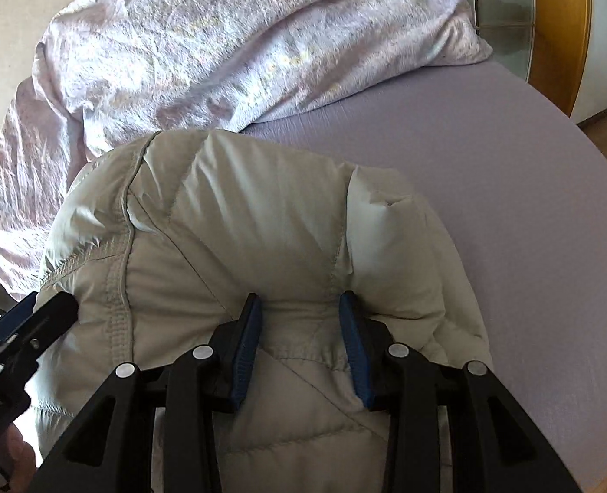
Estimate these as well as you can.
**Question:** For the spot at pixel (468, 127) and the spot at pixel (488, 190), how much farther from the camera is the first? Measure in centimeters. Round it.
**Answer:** 4

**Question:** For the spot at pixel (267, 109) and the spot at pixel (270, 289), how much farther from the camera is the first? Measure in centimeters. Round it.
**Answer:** 15

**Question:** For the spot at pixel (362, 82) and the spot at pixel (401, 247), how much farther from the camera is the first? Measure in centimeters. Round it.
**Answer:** 15

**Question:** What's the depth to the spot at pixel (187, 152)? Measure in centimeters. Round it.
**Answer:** 13

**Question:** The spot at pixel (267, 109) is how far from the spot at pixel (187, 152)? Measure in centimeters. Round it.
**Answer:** 18

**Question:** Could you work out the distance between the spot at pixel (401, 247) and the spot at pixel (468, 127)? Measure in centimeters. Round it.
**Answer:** 19

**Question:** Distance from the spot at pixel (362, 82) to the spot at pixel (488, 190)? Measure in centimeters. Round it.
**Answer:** 19

